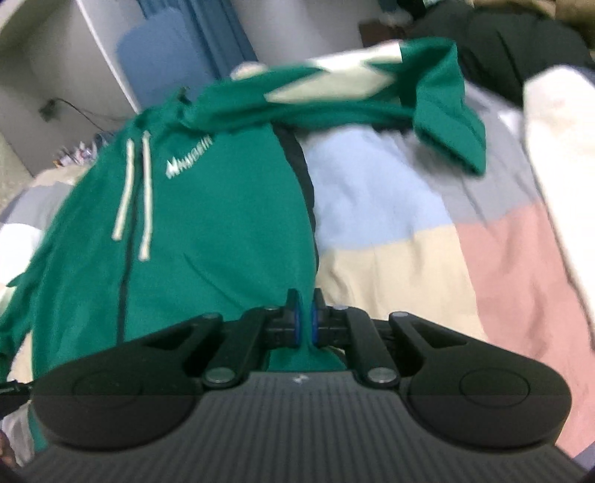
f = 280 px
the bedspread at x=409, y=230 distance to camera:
22.2 cm
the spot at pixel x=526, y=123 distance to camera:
24.3 cm
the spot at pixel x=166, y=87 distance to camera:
109.2 cm
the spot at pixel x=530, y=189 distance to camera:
21.8 cm
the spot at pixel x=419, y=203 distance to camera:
23.3 cm
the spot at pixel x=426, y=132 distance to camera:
23.5 cm
